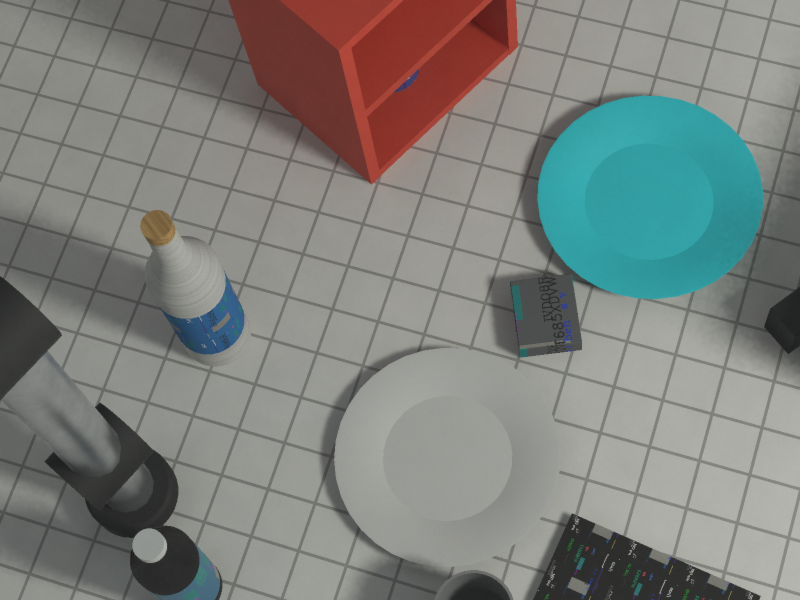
Is the spot at (627, 546) nearer than 390 centimetres to the camera or not? (yes/no)
Yes.
Range to the bottle located at (194, 293)? Roughly is fine. Say it as you would aloud.
One hundred sixty-four centimetres.
What's the distance from my viewpoint to the box located at (546, 315)? Roughly is fine. Say it as you would aloud.
One hundred seventy-eight centimetres.
Let me know whether the spot at (535, 442) is farther from the camera than 80 centimetres. (yes/no)
Yes.
Measure how far the spot at (535, 442) and the box located at (546, 315) are from each other. Roughly is fine. Say it as you would aloud.
Fourteen centimetres.
I want to know how far the spot at (647, 262) is from the camera. Roughly is fine. Say it as you would aloud.
One hundred eighty-one centimetres.
